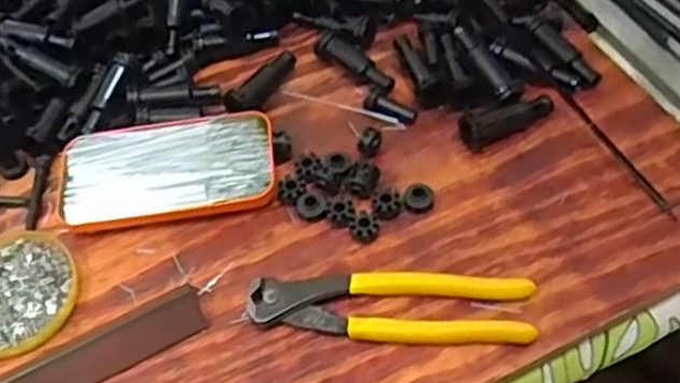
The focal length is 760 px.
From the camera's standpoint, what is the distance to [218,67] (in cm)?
59.9

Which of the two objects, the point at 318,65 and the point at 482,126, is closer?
the point at 482,126

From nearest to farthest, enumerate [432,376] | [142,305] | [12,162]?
[432,376], [142,305], [12,162]

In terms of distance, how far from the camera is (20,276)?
0.490 metres

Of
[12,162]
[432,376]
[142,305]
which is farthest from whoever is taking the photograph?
[12,162]

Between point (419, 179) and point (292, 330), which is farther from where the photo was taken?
point (419, 179)

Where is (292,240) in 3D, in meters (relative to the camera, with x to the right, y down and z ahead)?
(-0.030, 0.031, 0.490)

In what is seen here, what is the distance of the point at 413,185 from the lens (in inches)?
19.62

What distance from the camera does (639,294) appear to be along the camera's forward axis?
1.472 feet

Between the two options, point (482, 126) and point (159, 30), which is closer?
point (482, 126)

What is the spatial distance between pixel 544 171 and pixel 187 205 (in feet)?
0.774

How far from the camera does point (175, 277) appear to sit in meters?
0.485

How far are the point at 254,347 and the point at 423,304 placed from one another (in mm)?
104

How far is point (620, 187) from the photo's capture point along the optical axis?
496 mm

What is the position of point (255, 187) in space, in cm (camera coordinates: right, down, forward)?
(-5.5, -0.2, 49.8)

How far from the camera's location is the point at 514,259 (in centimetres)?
47.5

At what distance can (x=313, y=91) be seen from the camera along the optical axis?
578mm

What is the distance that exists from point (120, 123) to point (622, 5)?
39.8 centimetres

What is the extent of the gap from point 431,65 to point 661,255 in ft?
0.693

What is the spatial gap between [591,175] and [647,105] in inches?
3.02

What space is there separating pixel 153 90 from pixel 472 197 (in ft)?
0.797

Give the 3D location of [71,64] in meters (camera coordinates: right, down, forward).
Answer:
(-0.201, -0.095, 0.571)

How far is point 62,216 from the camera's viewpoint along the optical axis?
504 millimetres
